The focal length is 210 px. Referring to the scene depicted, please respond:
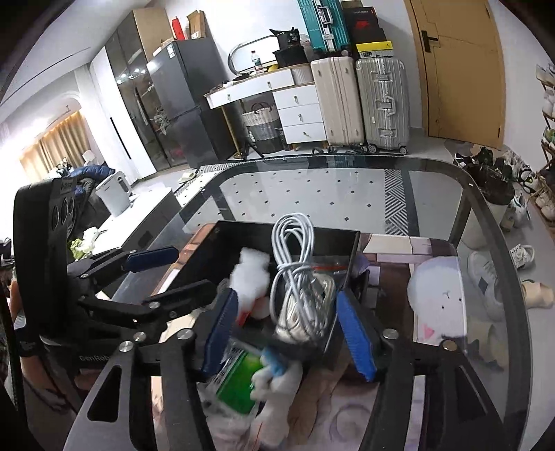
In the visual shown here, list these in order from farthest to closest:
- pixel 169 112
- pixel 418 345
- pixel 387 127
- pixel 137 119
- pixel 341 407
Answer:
pixel 137 119 → pixel 169 112 → pixel 387 127 → pixel 341 407 → pixel 418 345

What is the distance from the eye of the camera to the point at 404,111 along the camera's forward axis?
3.539 ft

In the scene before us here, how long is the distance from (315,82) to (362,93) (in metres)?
0.337

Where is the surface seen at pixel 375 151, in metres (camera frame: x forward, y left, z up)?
(1.390, -0.654, 0.664)

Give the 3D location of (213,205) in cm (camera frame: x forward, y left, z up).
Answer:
(50.9, 18.6, 8.9)

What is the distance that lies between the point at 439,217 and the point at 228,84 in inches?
71.61

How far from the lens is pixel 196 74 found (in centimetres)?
139.0

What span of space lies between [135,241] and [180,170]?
1924mm

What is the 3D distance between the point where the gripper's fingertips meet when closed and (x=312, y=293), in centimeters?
5.8

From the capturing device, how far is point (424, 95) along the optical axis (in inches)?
48.49

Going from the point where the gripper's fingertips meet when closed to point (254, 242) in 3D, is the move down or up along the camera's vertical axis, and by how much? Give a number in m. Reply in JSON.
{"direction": "up", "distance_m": 0.034}

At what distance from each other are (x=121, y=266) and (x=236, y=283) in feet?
0.393

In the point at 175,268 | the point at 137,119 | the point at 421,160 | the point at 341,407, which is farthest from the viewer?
the point at 137,119

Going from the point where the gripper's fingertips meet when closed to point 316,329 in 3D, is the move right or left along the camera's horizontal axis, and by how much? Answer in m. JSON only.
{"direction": "right", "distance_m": 0.023}

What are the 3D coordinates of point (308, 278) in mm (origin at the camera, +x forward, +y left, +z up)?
(183, -18, -33)

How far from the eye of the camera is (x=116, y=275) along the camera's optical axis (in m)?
0.139

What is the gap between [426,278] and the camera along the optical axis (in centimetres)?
21.0

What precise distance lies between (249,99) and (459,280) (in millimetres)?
2298

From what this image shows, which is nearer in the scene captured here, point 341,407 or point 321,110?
point 341,407

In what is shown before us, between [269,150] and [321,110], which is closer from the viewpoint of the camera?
[321,110]

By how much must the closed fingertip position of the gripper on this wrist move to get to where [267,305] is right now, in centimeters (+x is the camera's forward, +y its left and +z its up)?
(8.8, 2.2, -3.2)

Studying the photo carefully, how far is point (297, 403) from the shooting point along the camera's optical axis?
153 mm

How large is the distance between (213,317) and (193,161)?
2404 millimetres

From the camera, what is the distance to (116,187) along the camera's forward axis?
34.74 inches

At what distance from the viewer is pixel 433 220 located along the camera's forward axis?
0.287m

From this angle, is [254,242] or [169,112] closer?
[254,242]

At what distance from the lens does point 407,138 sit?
3.997ft
